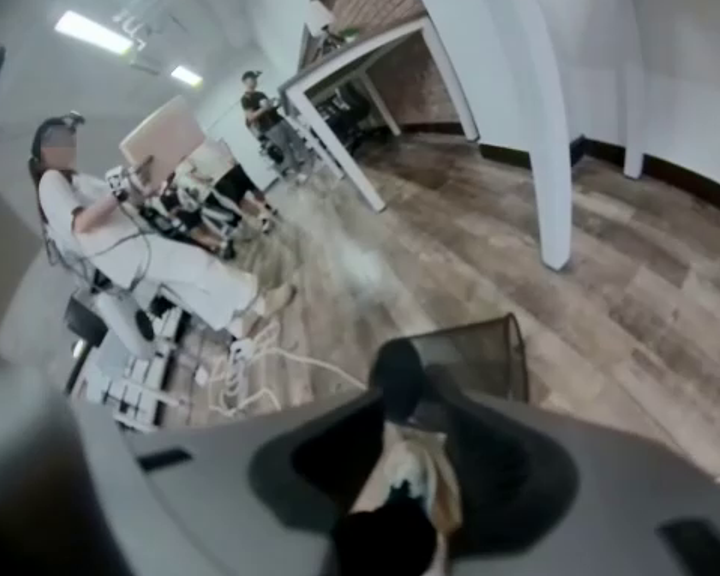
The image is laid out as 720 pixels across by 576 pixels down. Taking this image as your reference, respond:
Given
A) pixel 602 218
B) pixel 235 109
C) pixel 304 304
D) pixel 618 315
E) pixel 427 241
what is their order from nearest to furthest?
1. pixel 618 315
2. pixel 602 218
3. pixel 427 241
4. pixel 304 304
5. pixel 235 109

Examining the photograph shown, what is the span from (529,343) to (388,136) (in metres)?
2.493

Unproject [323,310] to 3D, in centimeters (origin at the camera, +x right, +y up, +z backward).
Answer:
(-15.9, -9.8, -99.9)

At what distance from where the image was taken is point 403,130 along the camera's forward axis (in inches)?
73.07

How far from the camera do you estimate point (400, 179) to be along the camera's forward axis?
1.295 m

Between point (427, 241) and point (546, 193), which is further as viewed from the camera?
point (427, 241)

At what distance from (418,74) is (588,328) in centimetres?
164.5

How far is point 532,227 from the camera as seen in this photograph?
54.7 centimetres

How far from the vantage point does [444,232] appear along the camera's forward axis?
78.9 cm

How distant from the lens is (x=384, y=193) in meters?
1.314

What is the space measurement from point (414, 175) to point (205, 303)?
135.8cm

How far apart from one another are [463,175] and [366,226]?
0.569 meters

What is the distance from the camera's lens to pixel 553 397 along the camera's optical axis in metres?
0.320

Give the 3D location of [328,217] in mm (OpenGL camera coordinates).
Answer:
(-242, 517, -1643)

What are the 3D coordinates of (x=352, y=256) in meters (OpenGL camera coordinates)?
(-0.038, 0.153, -1.100)

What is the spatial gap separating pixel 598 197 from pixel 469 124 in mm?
873

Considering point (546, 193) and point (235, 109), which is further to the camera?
point (235, 109)

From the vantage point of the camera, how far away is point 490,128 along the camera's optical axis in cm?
71.0

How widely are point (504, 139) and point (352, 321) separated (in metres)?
0.958

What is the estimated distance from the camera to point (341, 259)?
45.27 inches

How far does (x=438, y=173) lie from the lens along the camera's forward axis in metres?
1.070

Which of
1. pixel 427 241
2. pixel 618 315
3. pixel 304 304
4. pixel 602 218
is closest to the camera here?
pixel 618 315

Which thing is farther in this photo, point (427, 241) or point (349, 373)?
point (427, 241)
